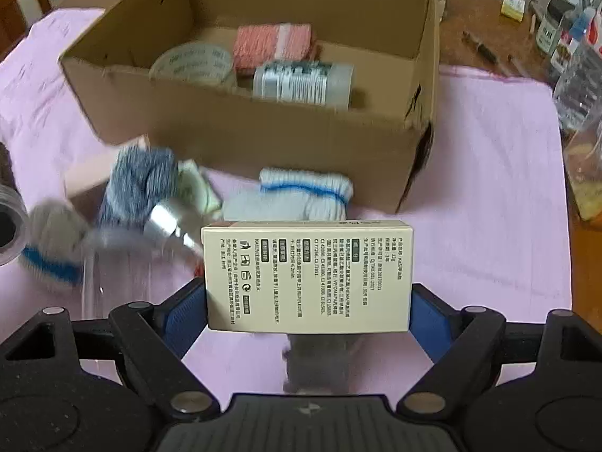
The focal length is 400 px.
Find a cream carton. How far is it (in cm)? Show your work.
Position in the image: (308, 276)
Endpoints: (204, 277), (412, 277)
Size in the image = 412 - 204 = 208 px
Actual size ≈ 6.9 cm
Distance from the camera = focal length × actual size / size in the image = 400 × 6.9 / 208 = 13.3 cm
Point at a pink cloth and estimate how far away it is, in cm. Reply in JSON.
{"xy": [493, 203], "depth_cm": 31.6}
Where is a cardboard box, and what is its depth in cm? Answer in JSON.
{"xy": [238, 129], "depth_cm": 26.7}
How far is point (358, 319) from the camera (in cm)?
12.7
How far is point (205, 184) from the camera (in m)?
0.301
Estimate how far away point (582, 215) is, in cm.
30.4
